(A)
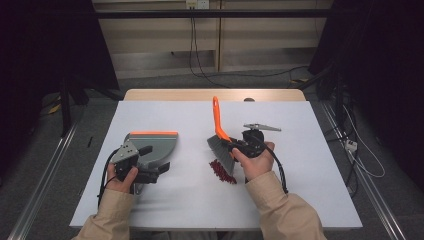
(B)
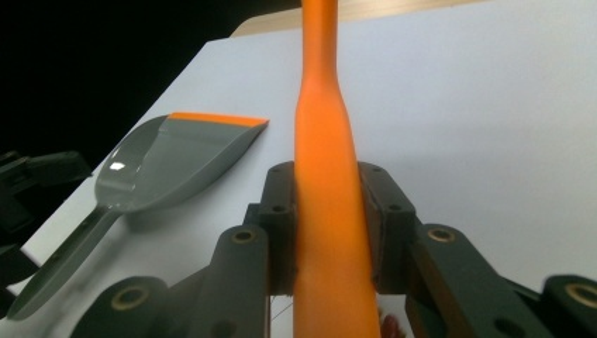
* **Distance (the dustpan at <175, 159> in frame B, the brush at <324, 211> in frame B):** 29.9 cm
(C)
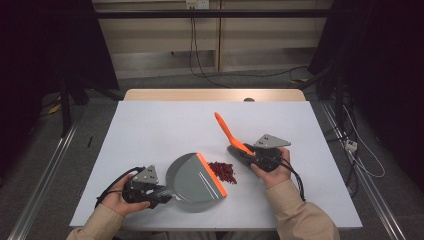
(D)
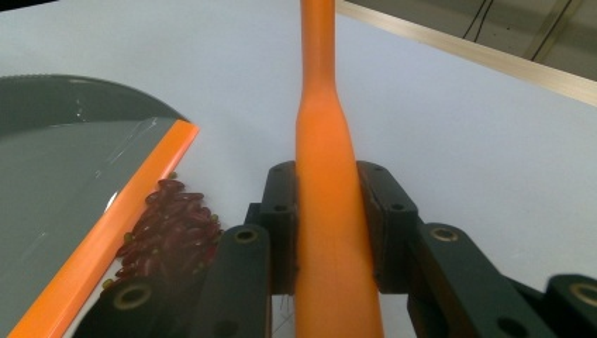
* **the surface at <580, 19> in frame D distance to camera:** 100.4 cm
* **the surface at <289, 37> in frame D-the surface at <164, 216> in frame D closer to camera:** The surface at <164, 216> in frame D
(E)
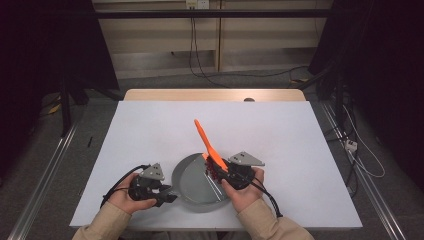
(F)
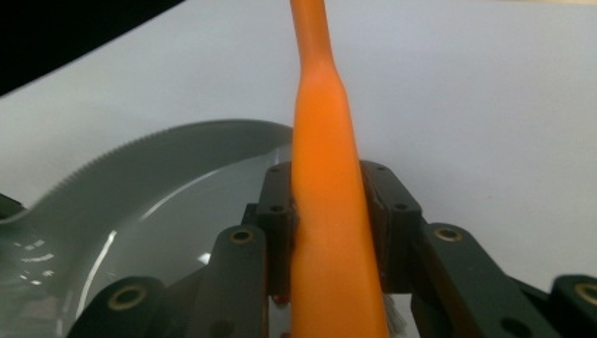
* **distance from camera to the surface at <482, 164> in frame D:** 20.9 cm
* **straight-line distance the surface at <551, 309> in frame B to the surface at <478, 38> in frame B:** 26.9 cm
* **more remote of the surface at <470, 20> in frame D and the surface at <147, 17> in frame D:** The surface at <470, 20> in frame D
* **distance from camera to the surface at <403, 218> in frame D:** 7.4 cm
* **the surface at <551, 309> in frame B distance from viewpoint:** 5.3 cm
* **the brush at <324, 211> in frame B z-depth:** 8.6 cm
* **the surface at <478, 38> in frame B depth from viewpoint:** 25.9 cm
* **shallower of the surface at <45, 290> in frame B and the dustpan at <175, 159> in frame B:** The surface at <45, 290> in frame B
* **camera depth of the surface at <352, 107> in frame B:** 27.4 cm
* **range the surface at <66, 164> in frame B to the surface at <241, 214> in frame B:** 14.1 cm
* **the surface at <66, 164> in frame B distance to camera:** 23.6 cm
